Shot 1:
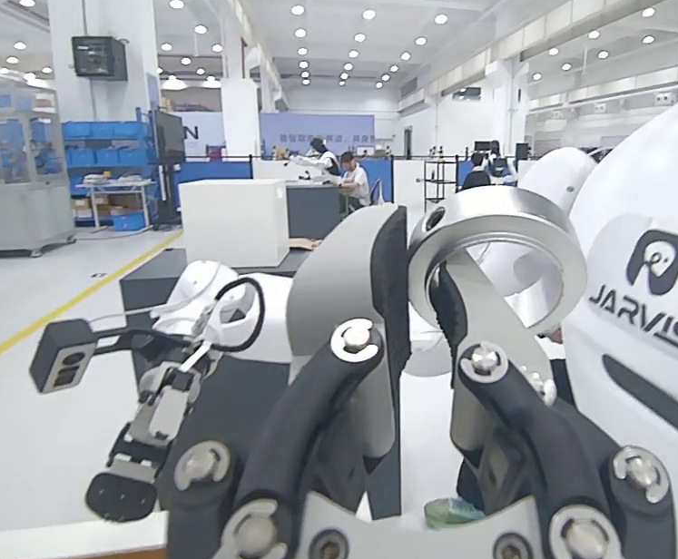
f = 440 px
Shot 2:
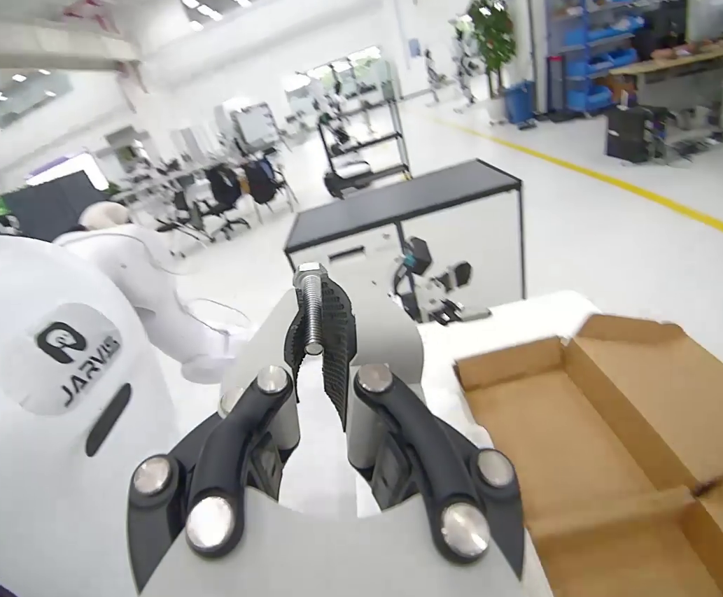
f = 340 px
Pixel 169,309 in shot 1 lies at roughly 0.5 m from the camera.
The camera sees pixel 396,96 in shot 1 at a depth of 7.2 m.
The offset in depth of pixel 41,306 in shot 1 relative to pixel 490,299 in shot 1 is 3.9 m.
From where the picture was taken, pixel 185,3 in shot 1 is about 7.4 m away.
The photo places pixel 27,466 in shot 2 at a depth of 0.2 m.
